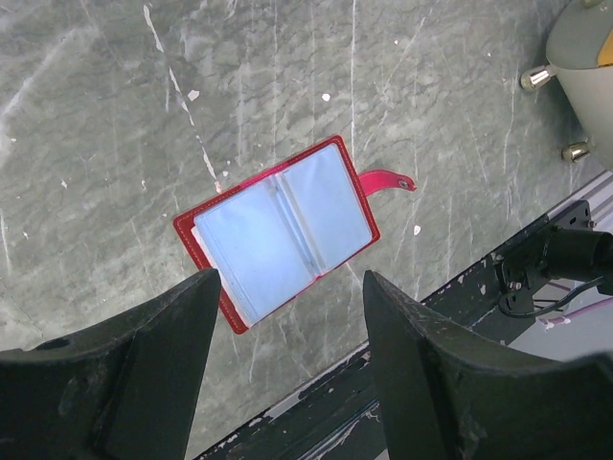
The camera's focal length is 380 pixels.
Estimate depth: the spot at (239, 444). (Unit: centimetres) 30.8 cm
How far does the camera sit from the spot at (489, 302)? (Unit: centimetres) 44.2 cm
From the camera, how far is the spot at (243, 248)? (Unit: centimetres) 28.5 cm
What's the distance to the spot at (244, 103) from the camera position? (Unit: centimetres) 28.9 cm
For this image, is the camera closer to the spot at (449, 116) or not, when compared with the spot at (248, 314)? no
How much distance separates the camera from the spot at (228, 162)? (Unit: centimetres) 28.6 cm
